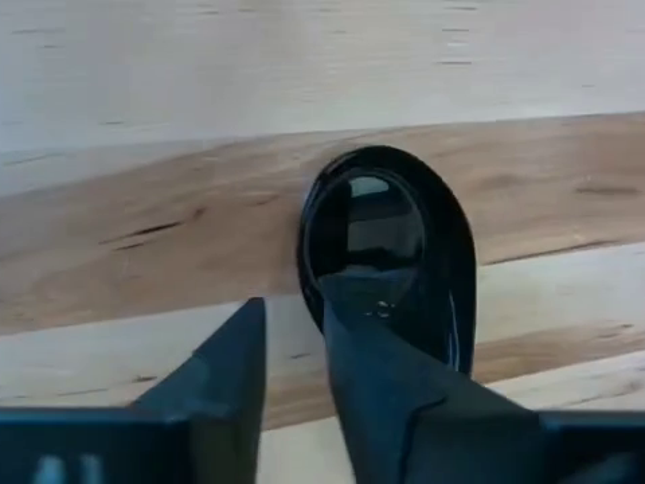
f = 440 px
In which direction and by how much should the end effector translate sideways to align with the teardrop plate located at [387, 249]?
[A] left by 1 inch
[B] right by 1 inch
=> [B]
